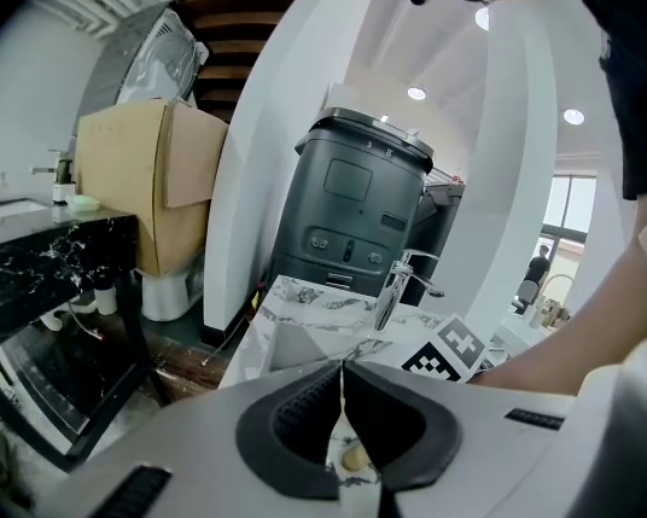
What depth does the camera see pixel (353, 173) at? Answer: 0.619 m
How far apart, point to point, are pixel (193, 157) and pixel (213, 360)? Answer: 0.723 m
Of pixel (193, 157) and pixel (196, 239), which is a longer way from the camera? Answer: Pixel (196, 239)
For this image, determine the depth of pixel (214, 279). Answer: 0.629 m
